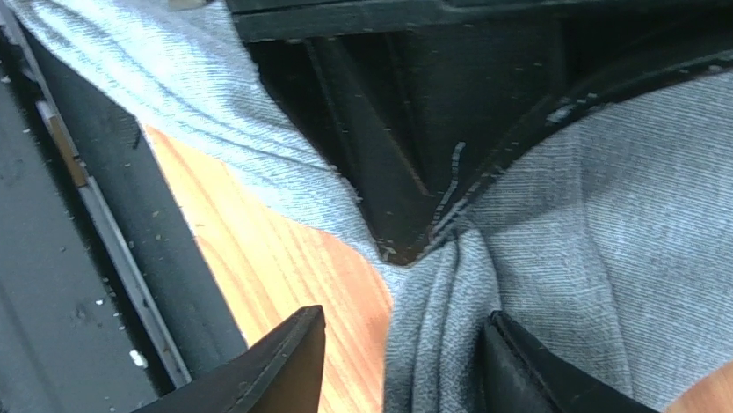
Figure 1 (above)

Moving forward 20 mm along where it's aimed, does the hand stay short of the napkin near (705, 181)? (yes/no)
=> Yes.
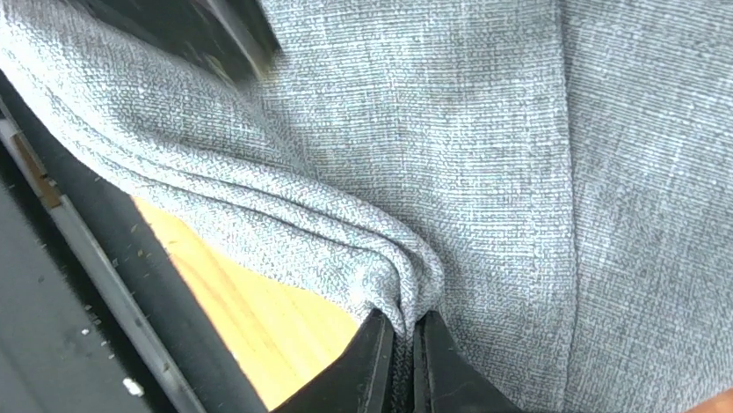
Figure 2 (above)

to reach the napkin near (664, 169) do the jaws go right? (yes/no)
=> Yes.
